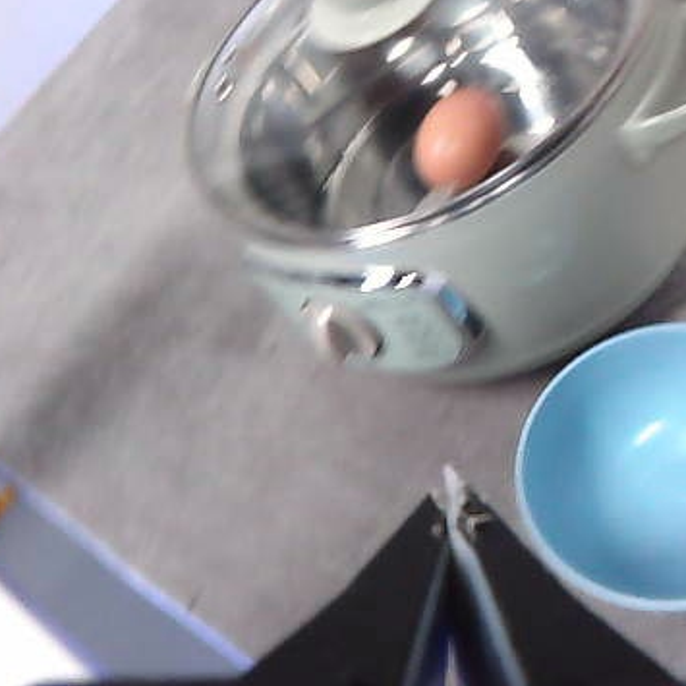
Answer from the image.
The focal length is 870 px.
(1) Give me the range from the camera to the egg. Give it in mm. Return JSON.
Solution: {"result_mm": 439}
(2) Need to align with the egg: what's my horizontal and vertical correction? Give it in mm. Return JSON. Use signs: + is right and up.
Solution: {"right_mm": 5, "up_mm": 10}
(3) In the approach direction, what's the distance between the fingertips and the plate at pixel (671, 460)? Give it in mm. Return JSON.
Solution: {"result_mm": 221}
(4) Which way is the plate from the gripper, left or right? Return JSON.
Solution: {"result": "right"}
